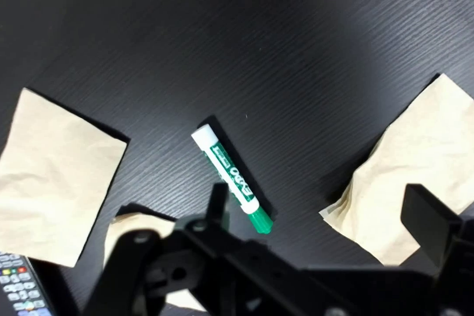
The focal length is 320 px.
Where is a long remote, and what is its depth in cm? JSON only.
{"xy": [11, 266], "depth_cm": 34.9}
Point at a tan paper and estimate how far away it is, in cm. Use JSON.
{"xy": [446, 148], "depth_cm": 28.6}
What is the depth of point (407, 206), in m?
0.15
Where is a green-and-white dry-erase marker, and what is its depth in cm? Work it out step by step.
Location: (204, 136)
Opposite edges: (198, 128), (269, 232)
Apparent size = √((269 − 198)² + (232 − 128)²) = 126 px
Physical size ≈ 12.1 cm
Depth = focal length × physical size ÷ apparent size = 320 × 12.1 ÷ 126 = 30.7 cm
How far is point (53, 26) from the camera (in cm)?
27.9
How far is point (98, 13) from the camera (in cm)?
27.3
